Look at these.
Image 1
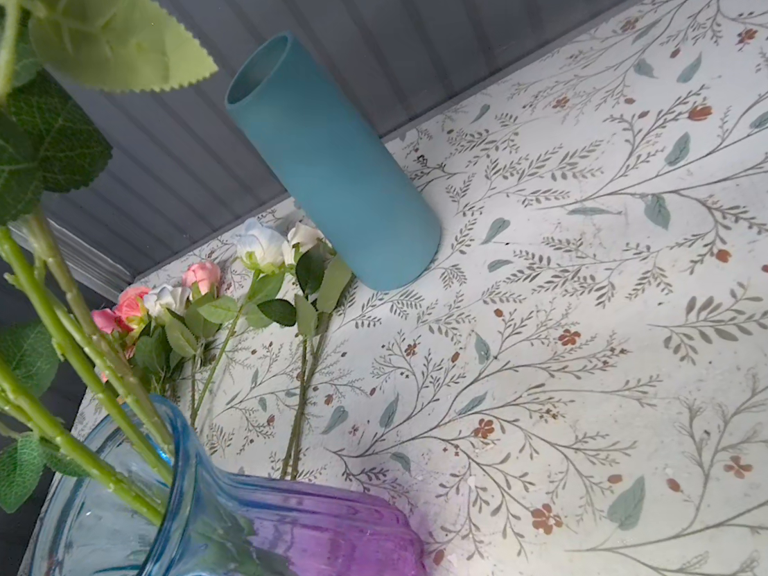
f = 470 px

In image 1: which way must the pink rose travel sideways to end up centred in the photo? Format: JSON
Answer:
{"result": "right"}
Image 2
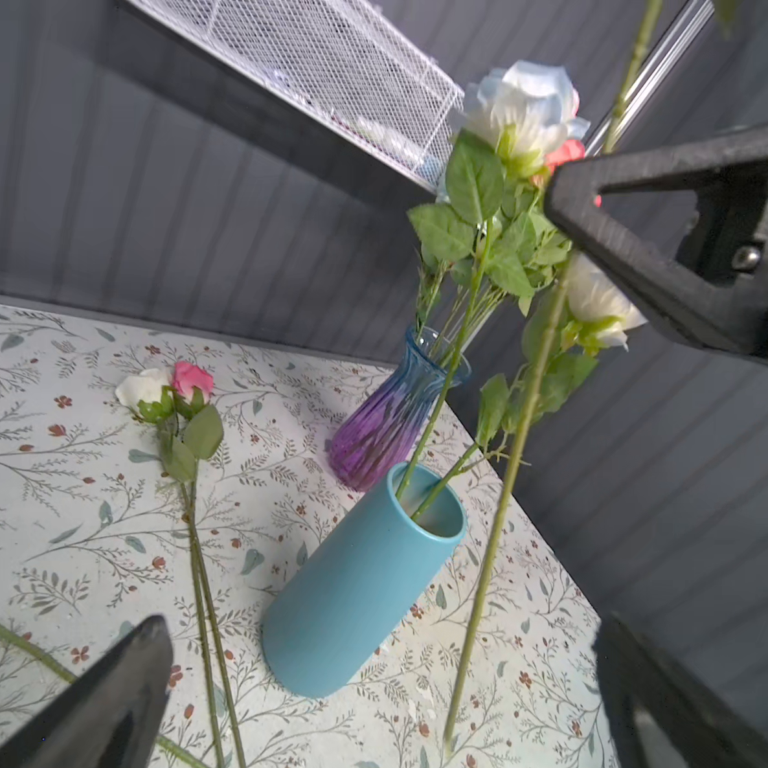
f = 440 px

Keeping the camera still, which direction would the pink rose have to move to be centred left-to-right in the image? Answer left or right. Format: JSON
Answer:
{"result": "right"}
